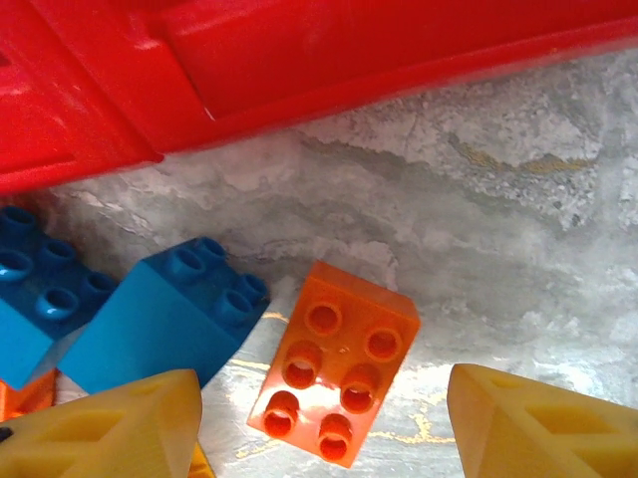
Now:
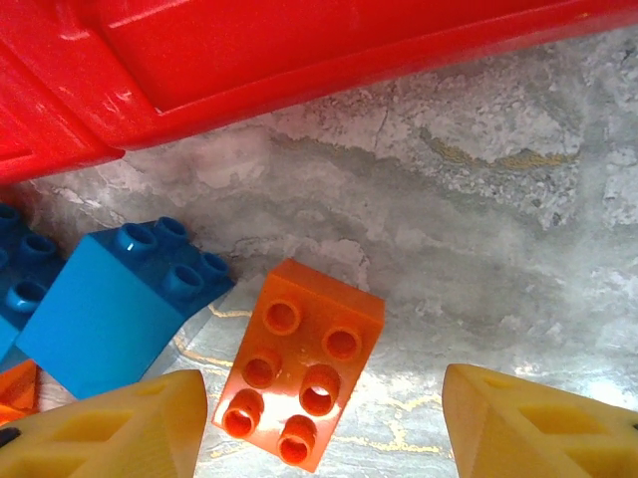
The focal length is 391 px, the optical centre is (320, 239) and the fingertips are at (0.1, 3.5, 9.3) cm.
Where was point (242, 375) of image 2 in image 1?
[281, 377]
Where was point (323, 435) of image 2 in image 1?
[360, 432]
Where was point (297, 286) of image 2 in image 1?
[338, 289]
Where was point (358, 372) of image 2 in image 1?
[395, 370]
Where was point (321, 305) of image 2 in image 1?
[361, 307]
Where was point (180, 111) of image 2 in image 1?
[233, 118]
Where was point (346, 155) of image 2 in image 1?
[376, 159]
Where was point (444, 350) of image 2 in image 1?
[468, 345]
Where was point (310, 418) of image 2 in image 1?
[346, 416]
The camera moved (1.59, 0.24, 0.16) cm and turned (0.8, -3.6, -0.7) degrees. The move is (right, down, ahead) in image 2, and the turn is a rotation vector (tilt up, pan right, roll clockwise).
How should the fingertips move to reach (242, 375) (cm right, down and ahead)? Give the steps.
In image 1: (281, 377)
Lens distortion: small
Corrected for the turn = (281, 377) rotated by (-0.8, 3.6, 0.7) degrees = (304, 382)
Parallax in x = 304 - 242 = 62 px
Pixels from centre = 304 - 320 = -16 px
Depth = (focal length × move right - pixels from centre × move ahead) / parallax = (391 × 1.59 - (-16) × 0.16) / 62 = (621.69 - (-2.56)) / 62 = 624.25 / 62 = 10.1 cm
Right of the camera = (x - centre x) × depth / focal length = (242 - 320) × 10.1 / 391 = -2.0 cm
Down from the camera = (y - centre y) × depth / focal length = (375 - 239) × 10.1 / 391 = 3.5 cm
From the fingertips = (right, down, depth) - fingertips = (-2.0, 3.5, 10.1) - (0.1, 3.5, 9.3) = (-2.1, 0.0, 0.8) cm
Between the fingers? maybe
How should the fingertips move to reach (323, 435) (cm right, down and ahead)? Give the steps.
In image 1: (360, 432)
Lens distortion: small
Corrected for the turn = (360, 432) rotated by (-0.8, 3.6, 0.7) degrees = (383, 441)
Parallax in x = 383 - 323 = 60 px
Pixels from centre = 383 - 320 = 63 px
Depth = (focal length × move right - pixels from centre × move ahead) / parallax = (391 × 1.59 - 63 × 0.16) / 60 = (621.69 - 10.08) / 60 = 611.61 / 60 = 10.2 cm
Right of the camera = (x - centre x) × depth / focal length = (323 - 320) × 10.2 / 391 = 0.1 cm
Down from the camera = (y - centre y) × depth / focal length = (435 - 239) × 10.2 / 391 = 5.1 cm
From the fingertips = (right, down, depth) - fingertips = (0.1, 5.1, 10.2) - (0.1, 3.5, 9.3) = (0.0, 1.6, 0.9) cm
Between the fingers? no
